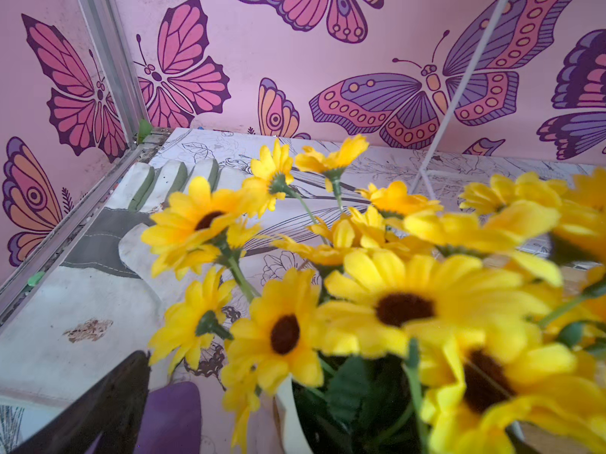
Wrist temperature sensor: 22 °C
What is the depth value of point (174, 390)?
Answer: about 158 millimetres
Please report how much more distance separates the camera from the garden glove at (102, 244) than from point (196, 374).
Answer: about 52 millimetres
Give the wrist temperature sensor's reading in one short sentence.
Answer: The wrist temperature sensor reads 22 °C.
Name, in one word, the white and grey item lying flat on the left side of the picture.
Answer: Glove
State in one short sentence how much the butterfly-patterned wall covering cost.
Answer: I can't tell its price from a photo.
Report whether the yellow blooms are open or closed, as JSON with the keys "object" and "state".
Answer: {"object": "yellow blooms", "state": "open"}
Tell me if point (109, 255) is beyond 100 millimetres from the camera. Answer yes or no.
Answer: yes
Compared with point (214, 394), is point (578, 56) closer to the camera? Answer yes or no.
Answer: no
